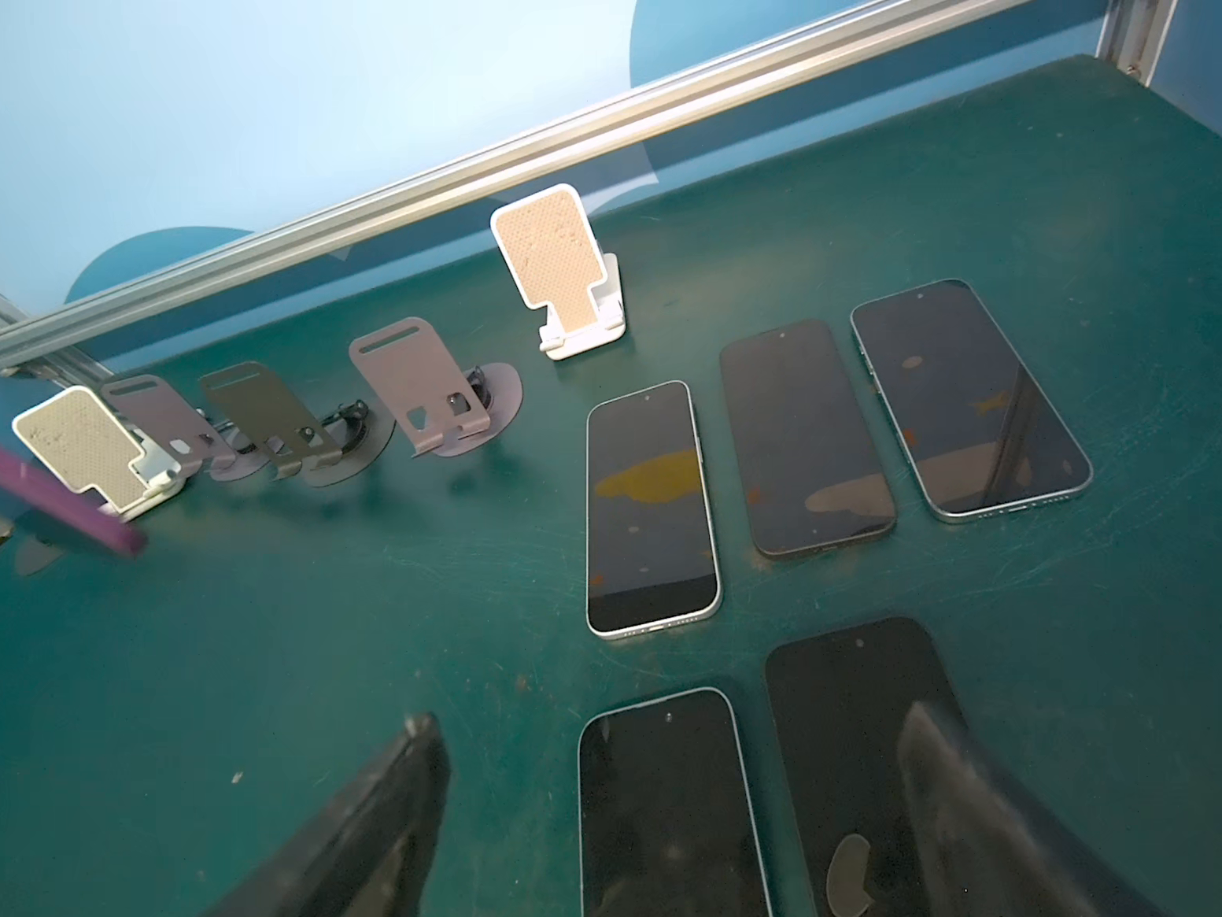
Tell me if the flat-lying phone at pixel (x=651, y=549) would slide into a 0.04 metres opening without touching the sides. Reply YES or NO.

NO

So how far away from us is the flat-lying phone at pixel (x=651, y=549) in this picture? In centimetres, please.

28.7 centimetres

